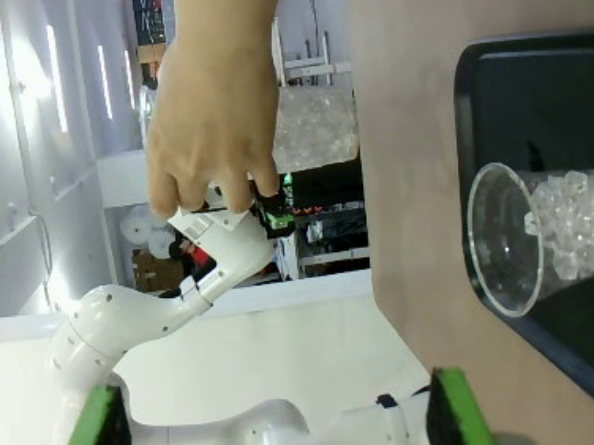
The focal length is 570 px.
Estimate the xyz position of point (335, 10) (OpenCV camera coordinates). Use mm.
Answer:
(310, -1564, 3969)

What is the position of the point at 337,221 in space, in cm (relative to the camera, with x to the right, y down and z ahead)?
(25.2, -0.4, 350.2)

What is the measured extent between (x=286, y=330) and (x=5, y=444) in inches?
47.58

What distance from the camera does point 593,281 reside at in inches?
15.53

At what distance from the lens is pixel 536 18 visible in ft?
1.345

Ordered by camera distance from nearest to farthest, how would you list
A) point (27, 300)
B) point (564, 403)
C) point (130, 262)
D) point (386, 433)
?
point (564, 403), point (386, 433), point (27, 300), point (130, 262)

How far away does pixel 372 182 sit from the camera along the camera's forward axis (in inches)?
38.70

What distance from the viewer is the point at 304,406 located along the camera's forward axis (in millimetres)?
2059

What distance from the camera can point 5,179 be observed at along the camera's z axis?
354.0 centimetres

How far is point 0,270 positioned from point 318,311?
2.397 meters

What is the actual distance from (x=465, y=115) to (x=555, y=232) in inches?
11.28

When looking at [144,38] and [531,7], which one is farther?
[144,38]

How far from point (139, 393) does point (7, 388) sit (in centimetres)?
52.2

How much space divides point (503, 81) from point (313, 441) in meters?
0.628

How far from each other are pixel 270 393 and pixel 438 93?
161.6 centimetres

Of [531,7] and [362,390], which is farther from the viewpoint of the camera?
[362,390]

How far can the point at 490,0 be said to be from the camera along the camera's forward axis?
1.551 ft

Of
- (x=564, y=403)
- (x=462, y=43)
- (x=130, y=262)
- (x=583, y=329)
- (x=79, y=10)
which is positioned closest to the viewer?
(x=583, y=329)

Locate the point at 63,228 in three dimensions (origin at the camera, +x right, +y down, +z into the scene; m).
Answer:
(-2.015, 0.053, 4.604)

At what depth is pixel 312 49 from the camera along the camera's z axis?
4.795 m

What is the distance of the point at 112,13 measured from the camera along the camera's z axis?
6217 millimetres

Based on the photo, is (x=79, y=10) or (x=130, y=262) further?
(x=130, y=262)

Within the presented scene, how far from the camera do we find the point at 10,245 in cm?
350.6
